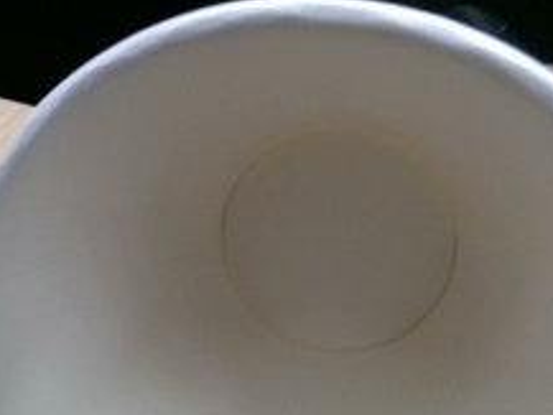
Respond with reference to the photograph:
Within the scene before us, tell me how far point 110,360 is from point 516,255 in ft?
0.22

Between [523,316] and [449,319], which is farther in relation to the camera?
[449,319]

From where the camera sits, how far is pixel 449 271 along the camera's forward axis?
0.378 ft

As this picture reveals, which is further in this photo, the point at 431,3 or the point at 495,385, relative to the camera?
the point at 431,3

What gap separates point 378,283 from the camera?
0.399ft

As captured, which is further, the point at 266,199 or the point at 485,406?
the point at 266,199

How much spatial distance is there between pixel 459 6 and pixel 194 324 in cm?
13.4

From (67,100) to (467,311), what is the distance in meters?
0.08

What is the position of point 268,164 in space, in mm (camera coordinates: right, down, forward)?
(-2, -9, 115)

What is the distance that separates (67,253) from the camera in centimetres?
7.9

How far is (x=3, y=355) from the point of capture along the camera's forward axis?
7.1 centimetres

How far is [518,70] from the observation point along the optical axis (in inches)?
2.39

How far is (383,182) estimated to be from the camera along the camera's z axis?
11.3 centimetres

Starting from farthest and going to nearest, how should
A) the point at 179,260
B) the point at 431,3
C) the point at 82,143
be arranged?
the point at 431,3, the point at 179,260, the point at 82,143

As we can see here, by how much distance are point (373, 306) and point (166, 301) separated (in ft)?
0.15

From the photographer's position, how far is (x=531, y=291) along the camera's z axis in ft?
0.28

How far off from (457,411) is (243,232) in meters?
0.06

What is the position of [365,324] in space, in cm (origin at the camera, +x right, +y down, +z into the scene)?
(1.9, 2.6, 12.5)

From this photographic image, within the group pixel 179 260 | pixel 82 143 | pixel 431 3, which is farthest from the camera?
pixel 431 3

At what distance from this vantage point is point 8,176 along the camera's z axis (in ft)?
0.21

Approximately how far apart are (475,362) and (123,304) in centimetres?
6.0

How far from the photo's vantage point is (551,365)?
8.1 cm

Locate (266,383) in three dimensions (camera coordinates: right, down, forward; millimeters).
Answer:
(-2, 36, 112)
